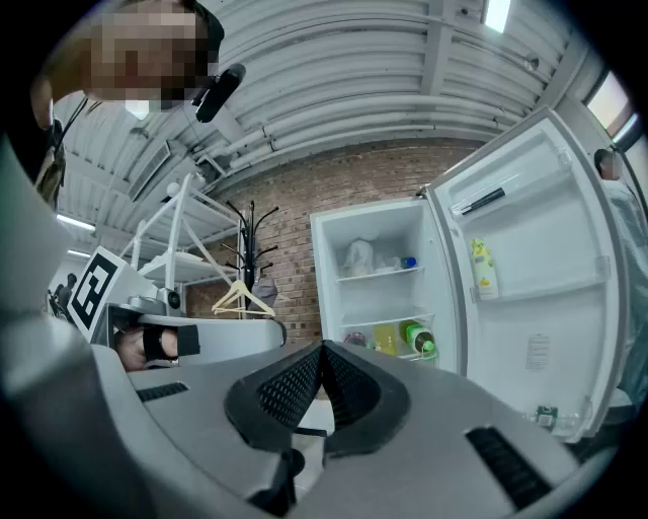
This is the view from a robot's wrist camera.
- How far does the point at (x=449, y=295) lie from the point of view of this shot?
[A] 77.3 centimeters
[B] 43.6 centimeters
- B
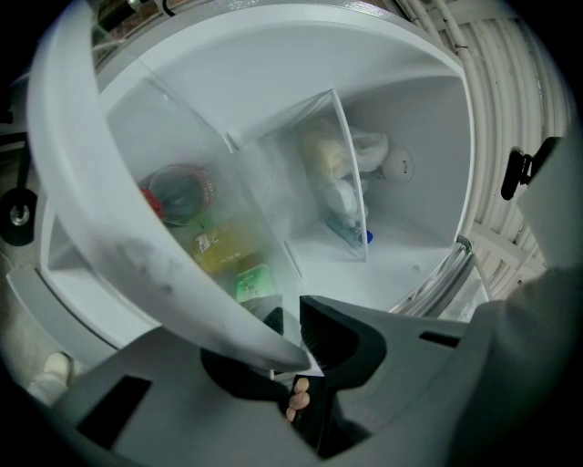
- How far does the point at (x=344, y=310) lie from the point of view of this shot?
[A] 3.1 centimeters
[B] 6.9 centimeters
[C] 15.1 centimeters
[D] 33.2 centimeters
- B
